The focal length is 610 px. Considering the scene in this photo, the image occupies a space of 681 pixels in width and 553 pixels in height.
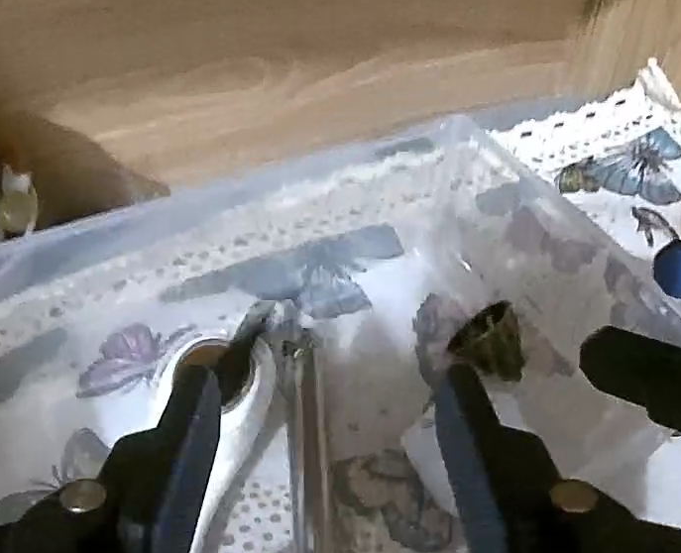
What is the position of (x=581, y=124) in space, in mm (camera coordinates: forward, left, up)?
(380, -163, 100)

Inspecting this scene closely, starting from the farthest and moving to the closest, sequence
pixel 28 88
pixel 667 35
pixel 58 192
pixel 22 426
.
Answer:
pixel 667 35 → pixel 58 192 → pixel 28 88 → pixel 22 426

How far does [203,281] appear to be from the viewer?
28.1 centimetres

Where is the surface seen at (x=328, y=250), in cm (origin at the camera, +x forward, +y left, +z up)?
(30.3, 0.6, 1.3)

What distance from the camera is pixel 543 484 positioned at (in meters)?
0.09

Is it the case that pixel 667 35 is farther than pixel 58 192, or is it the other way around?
pixel 667 35

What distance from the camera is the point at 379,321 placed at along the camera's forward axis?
276mm

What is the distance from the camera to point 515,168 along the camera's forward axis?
0.798 feet

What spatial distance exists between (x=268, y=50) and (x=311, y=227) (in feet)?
0.35

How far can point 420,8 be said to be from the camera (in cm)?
35.7

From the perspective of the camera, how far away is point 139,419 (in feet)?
0.75

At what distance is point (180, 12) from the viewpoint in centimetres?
28.5

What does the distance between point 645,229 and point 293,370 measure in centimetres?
22.8

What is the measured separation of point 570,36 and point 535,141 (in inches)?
5.45

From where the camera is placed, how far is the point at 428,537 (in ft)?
0.68

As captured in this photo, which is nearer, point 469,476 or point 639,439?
point 469,476

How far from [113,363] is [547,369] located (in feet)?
0.62

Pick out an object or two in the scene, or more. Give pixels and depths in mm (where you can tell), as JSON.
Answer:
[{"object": "silver metal cylinder", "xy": [310, 480], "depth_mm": 218}, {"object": "small dark fluted cup", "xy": [491, 346], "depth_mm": 249}, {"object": "clear plastic bin", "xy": [171, 222]}]
